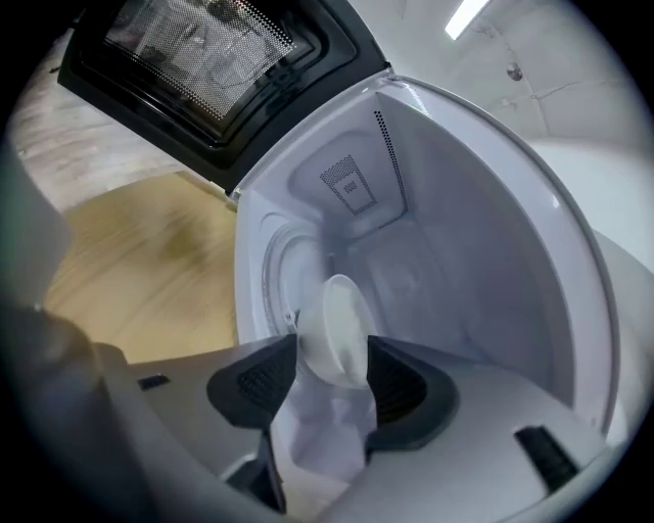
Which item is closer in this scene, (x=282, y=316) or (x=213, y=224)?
(x=282, y=316)

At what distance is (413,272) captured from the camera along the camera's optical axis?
0.309m

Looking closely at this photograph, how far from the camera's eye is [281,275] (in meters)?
0.161

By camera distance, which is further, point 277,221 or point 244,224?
point 277,221

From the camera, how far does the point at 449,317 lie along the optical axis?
248 mm

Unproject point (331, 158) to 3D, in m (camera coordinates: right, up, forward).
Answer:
(0.001, 0.141, 0.187)

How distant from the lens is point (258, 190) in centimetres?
18.1

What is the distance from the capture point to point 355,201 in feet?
0.963

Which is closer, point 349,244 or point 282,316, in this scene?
point 282,316

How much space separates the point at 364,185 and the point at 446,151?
15.4cm

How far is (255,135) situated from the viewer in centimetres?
13.1

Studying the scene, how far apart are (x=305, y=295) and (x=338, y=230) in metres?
0.190

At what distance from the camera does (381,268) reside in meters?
0.353

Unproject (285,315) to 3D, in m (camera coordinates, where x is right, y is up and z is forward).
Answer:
(-0.043, -0.050, 0.139)

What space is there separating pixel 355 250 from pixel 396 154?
23.8 centimetres

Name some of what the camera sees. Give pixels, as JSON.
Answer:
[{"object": "white bowl", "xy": [341, 331]}]

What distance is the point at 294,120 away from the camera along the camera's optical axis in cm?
12.6

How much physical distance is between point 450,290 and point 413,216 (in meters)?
0.172
